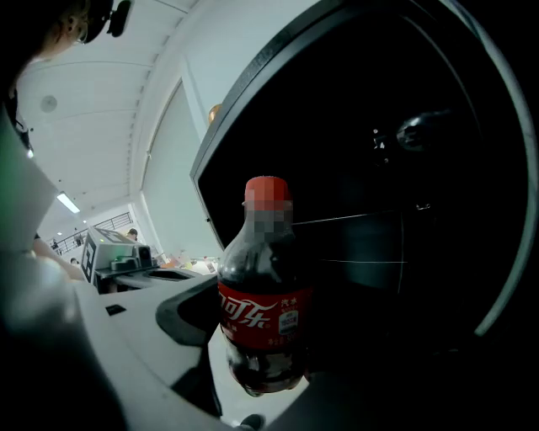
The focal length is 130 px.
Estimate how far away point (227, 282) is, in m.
0.065
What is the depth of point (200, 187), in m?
0.230
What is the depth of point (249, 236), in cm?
7.3
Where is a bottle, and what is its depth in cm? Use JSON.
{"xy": [264, 300], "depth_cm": 5.7}
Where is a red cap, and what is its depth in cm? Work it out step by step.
Position in the image: (266, 188)
Endpoints: (246, 188), (287, 188)
Size in pixels = 287 - 246 = 41 px
Real size: about 2.6 cm
Distance = focal length * real size / size in pixels = 130 * 2.6 / 41 = 8.2 cm
